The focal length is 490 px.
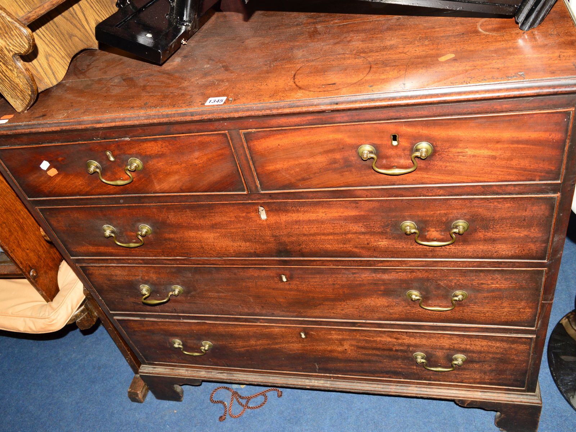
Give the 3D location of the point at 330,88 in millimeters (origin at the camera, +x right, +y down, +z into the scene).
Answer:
(91, -275, 1051)

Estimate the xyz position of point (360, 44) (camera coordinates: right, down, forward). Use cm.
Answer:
(18, -42, 118)

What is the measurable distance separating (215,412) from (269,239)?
922mm

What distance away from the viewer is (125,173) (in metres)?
1.25

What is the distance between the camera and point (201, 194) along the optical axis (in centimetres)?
125

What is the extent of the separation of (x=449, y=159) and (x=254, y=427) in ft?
4.15

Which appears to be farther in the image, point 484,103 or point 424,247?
point 424,247

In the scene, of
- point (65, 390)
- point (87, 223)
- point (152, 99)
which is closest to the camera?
point (152, 99)

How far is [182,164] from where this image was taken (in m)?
1.20

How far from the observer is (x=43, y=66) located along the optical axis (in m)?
1.33

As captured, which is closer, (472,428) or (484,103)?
(484,103)

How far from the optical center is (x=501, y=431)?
1.63 meters

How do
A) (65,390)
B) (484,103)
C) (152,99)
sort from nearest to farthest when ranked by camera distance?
(484,103)
(152,99)
(65,390)

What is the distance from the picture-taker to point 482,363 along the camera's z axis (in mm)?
1434

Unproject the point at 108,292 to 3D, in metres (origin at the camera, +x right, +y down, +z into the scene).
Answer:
(-0.58, 0.25, 1.60)

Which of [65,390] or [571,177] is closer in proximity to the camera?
[571,177]

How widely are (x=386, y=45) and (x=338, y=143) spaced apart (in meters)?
0.28

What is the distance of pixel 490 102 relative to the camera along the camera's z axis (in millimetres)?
951

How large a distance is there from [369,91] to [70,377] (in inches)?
71.9

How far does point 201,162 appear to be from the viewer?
1188 millimetres

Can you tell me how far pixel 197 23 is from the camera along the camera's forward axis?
1332 mm

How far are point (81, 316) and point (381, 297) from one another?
3.97 feet

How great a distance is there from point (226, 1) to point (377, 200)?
0.84 metres
